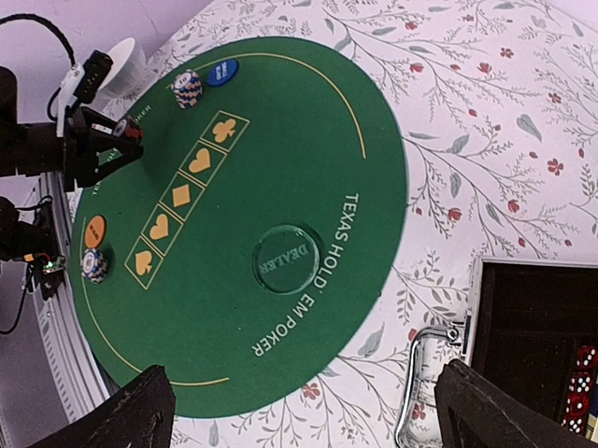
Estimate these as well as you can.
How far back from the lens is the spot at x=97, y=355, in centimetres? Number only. 33
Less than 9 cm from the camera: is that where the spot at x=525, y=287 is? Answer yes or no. No
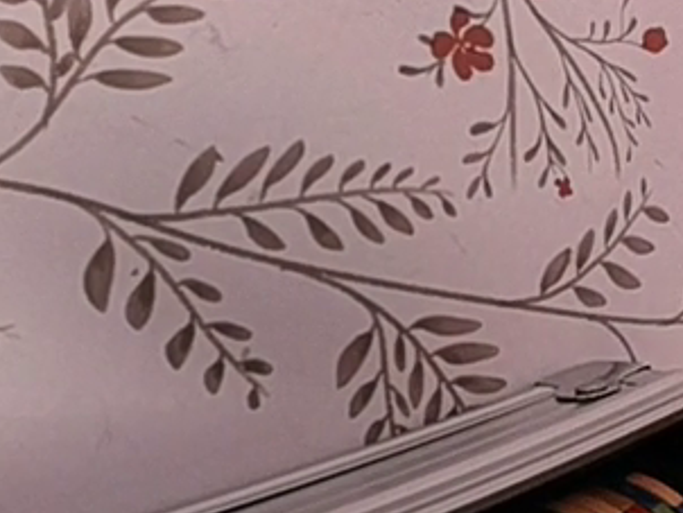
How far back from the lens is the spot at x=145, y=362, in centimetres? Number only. 11
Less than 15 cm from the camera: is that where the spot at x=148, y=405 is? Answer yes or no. Yes
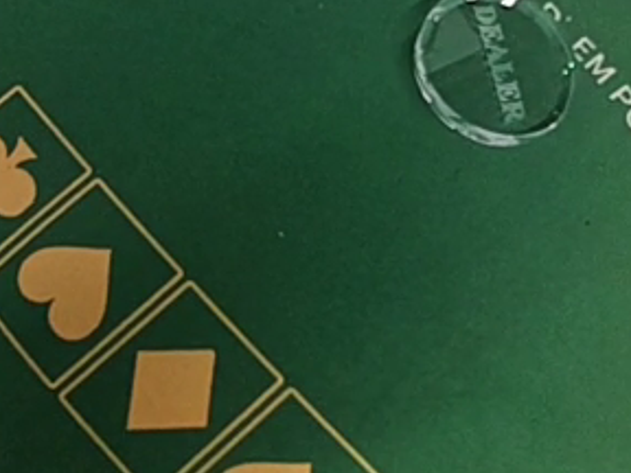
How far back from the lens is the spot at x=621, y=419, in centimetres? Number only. 23
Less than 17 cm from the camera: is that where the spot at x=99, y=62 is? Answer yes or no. No
